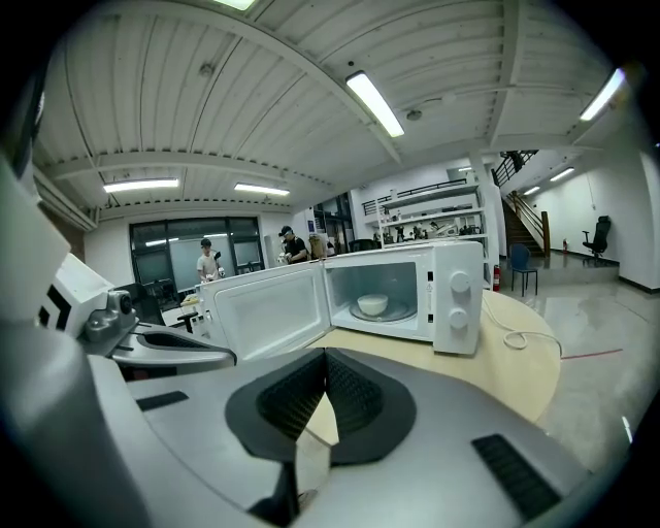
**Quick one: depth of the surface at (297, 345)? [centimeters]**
Its depth is about 45 centimeters.

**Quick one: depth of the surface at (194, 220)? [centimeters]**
Its depth is about 334 centimeters.

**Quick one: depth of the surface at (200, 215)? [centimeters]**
Its depth is about 330 centimeters.

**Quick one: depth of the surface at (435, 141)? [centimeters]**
Its depth is about 217 centimeters.

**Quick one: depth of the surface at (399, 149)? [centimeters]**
Its depth is about 250 centimeters.

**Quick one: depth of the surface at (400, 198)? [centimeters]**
Its depth is about 269 centimeters.

